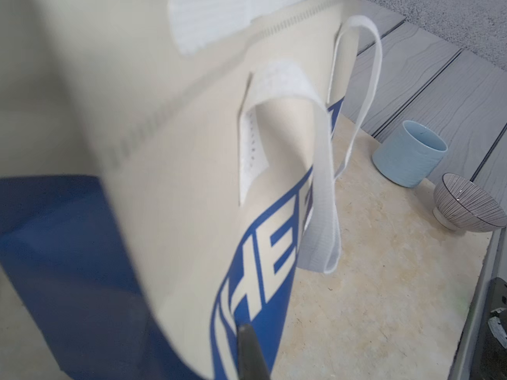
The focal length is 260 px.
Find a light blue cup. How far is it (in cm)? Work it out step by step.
Pixel: (411, 153)
Edge pixels: (387, 178), (431, 130)
Size in the image = sqrt((431 - 387)**2 + (178 - 130)**2) = 65 px
Actual size ~ 12.2 cm
Distance = focal length * actual size / size in the image = 260 * 12.2 / 65 = 48.8 cm
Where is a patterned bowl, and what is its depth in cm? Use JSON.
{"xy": [465, 209], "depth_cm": 41.9}
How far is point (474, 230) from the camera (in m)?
0.429
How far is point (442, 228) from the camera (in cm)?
46.1
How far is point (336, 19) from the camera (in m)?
0.103
